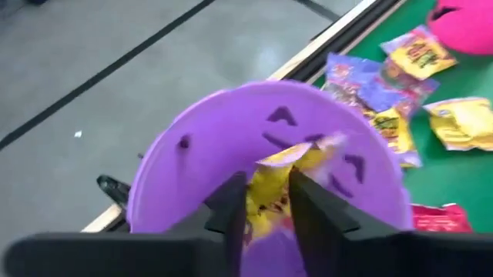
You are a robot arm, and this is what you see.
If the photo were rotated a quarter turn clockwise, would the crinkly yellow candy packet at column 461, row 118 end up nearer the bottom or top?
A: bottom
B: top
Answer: A
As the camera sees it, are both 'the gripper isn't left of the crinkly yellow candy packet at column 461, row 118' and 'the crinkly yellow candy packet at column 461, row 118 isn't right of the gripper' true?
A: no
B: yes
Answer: A
